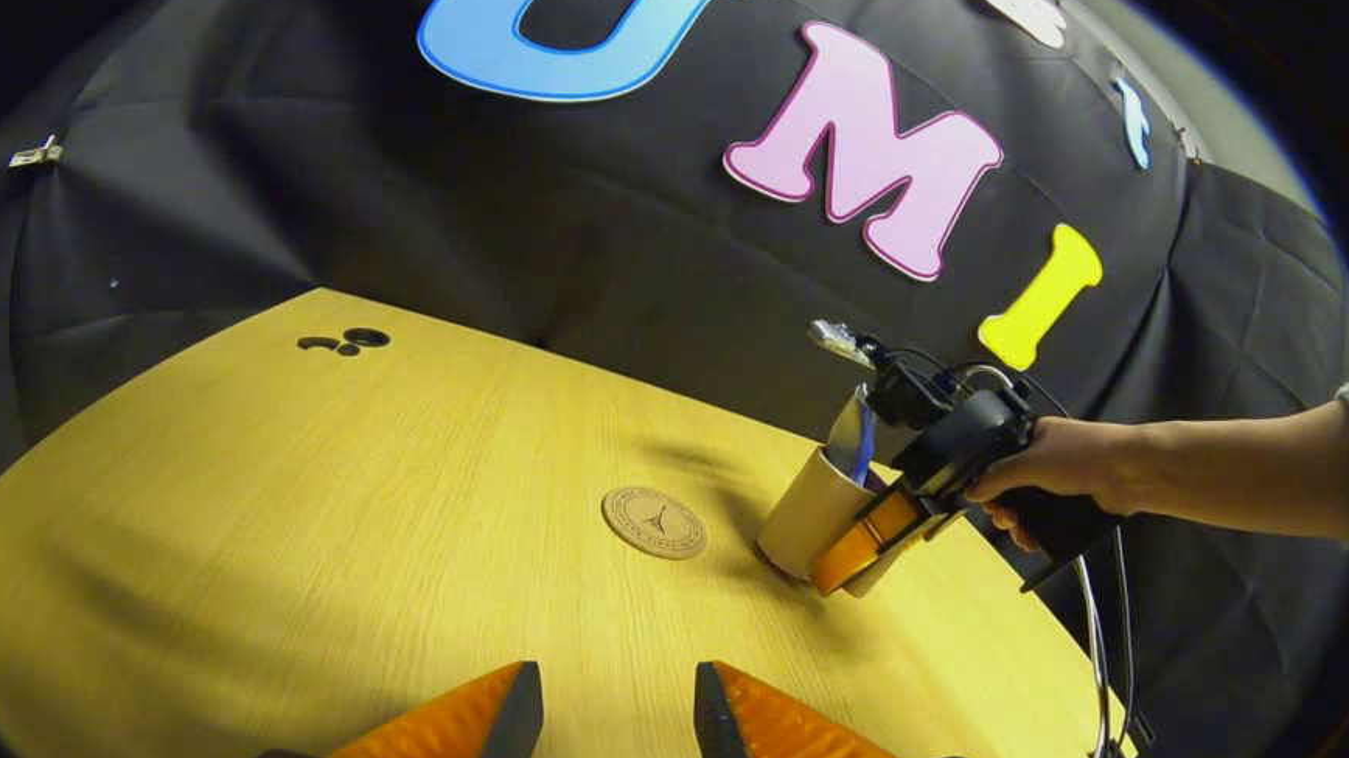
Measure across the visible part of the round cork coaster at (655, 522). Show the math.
Real span ~ 9.3 cm
Edges: (603, 497), (703, 547)
Span in the image = sqrt((703 - 603)**2 + (547 - 497)**2) = 112 px
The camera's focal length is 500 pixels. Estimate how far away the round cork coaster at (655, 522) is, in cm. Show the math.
Distance = focal length * real span / span in the image = 500 * 9.3 / 112 = 41.5 cm
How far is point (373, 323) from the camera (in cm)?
52.7
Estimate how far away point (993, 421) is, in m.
0.248
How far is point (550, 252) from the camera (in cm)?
55.5
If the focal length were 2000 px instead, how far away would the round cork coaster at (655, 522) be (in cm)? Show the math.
Distance = focal length * real span / span in the image = 2000 * 9.3 / 112 = 166.1 cm
